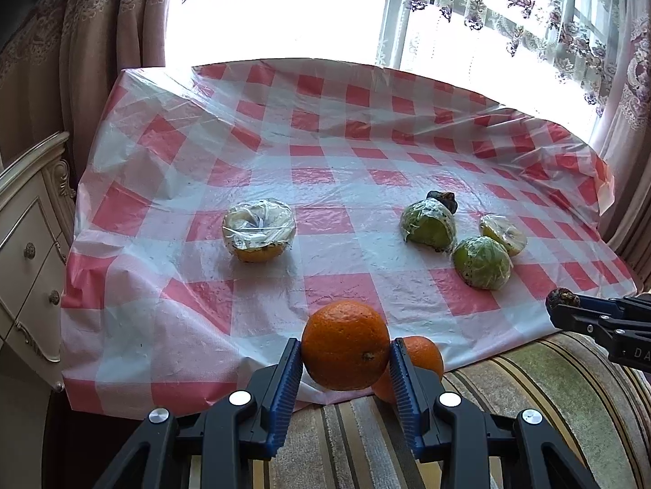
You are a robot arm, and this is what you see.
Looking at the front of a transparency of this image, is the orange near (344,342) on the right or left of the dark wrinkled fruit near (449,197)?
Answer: left
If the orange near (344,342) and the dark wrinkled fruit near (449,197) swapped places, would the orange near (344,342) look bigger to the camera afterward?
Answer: no
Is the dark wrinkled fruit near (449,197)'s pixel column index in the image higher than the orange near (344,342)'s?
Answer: yes
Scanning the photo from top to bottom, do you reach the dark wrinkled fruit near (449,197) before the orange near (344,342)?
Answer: yes
